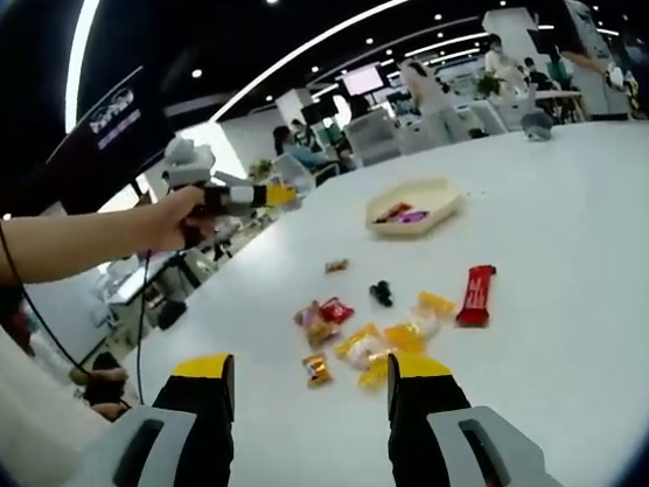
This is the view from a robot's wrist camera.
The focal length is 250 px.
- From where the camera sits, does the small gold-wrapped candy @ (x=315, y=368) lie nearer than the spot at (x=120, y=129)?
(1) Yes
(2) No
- (1) Yes
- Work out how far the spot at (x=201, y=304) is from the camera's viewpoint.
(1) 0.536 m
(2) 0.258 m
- (1) 0.536 m
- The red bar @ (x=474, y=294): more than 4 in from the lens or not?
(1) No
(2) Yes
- (2) Yes
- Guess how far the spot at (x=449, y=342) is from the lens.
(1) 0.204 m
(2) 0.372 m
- (1) 0.204 m
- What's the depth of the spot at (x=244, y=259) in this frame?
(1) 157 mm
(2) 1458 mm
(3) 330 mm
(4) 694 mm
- (4) 694 mm
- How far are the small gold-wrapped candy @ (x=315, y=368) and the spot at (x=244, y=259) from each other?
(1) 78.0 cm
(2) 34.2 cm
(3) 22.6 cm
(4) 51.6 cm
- (4) 51.6 cm
